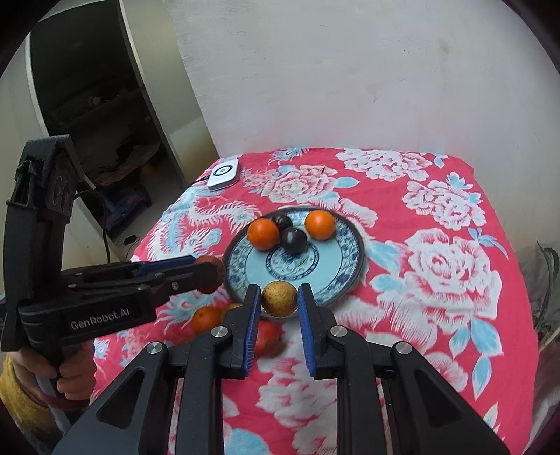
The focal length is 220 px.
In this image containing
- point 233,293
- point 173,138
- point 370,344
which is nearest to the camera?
point 370,344

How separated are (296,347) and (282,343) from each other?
0.49 inches

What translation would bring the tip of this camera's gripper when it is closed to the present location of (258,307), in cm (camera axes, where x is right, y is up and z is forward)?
(-1.2, 0.1, -2.6)

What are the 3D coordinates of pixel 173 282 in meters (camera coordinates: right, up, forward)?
(-0.069, -0.030, 0.124)

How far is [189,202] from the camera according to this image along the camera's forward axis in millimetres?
371

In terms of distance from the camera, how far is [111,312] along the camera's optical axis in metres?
0.07

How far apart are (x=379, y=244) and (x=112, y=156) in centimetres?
339.4

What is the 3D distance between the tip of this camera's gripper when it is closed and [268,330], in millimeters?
42

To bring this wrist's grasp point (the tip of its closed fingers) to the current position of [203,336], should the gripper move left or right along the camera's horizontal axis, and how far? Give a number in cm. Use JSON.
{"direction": "left", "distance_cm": 3.1}

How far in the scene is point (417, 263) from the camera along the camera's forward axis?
7.15 inches

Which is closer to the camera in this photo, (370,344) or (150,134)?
(370,344)

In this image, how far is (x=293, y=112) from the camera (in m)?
0.37

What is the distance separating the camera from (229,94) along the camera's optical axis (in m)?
0.37

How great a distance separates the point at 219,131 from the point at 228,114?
0.05 metres

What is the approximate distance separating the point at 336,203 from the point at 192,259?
0.632ft

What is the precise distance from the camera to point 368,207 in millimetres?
259

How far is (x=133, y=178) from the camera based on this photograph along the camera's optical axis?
2.15 metres

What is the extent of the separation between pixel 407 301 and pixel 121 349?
0.32 metres

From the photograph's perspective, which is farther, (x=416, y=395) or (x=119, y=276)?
(x=119, y=276)

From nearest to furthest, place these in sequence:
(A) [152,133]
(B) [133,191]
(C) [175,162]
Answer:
(C) [175,162] → (B) [133,191] → (A) [152,133]

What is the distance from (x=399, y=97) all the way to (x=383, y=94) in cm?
2.9

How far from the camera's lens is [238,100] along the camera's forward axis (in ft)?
1.25

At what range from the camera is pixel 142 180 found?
2.24m

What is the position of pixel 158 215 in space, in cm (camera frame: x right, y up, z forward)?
(-94.9, 15.3, 147.9)

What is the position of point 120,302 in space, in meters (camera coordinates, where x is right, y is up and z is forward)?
(-0.074, -0.031, 0.075)

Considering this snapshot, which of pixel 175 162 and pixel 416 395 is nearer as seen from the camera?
pixel 416 395

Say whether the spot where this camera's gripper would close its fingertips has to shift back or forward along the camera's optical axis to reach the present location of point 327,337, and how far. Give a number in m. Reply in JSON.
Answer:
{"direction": "back", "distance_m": 0.053}
